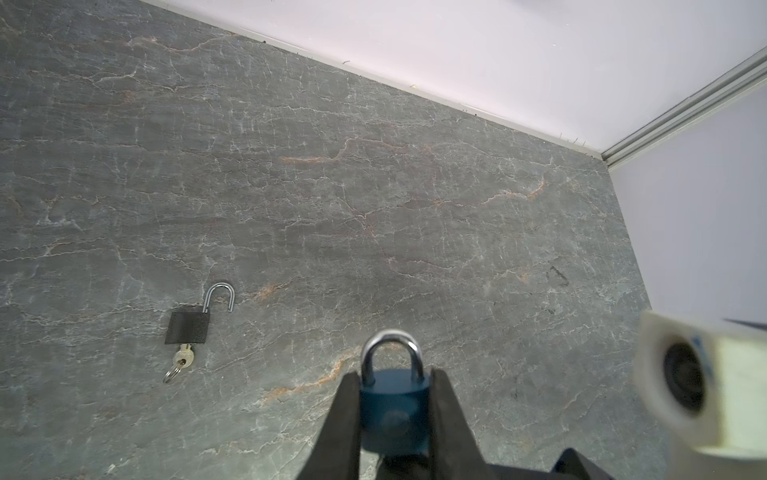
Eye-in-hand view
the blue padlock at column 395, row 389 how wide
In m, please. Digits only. 0.021
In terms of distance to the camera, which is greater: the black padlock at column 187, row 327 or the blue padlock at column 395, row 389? black padlock
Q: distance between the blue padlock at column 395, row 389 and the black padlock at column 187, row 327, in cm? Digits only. 27.0
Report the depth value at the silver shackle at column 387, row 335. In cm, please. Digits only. 8.9
